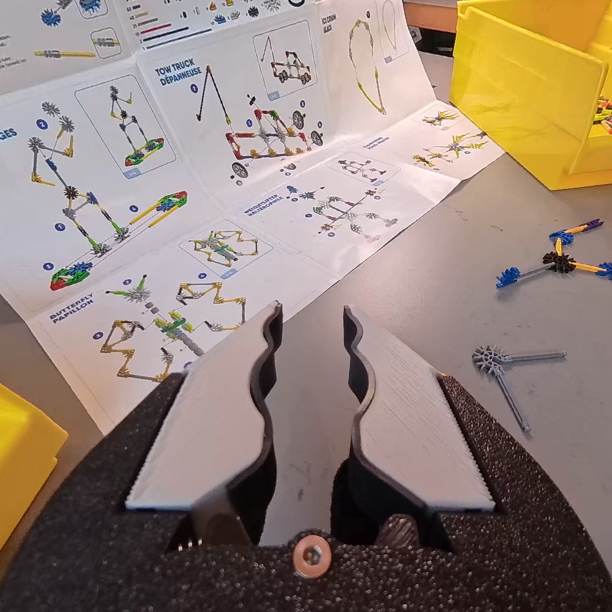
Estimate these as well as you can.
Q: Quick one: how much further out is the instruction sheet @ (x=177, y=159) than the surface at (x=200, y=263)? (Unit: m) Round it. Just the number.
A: 0.05
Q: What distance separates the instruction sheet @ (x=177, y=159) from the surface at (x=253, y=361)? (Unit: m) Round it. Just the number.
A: 0.30
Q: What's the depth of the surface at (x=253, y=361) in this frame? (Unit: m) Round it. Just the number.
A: 0.10
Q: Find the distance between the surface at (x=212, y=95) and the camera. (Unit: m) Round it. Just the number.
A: 0.35
